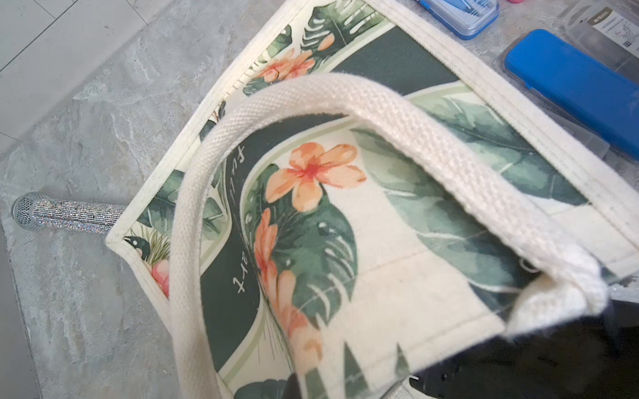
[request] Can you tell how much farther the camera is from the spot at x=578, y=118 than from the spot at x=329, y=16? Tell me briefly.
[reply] Close to 0.141 m.
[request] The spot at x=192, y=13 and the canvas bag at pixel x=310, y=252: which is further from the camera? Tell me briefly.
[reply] It would be the spot at x=192, y=13.
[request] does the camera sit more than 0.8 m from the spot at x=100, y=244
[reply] Nope
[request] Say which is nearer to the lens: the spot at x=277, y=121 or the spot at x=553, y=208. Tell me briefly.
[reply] Should be the spot at x=553, y=208.
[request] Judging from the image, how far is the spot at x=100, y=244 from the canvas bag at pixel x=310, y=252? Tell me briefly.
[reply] My estimate is 0.433 m.
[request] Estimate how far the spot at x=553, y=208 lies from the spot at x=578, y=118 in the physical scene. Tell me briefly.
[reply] Looks like 0.303 m.
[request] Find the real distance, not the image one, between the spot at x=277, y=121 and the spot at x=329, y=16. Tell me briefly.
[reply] I'd say 0.089 m.
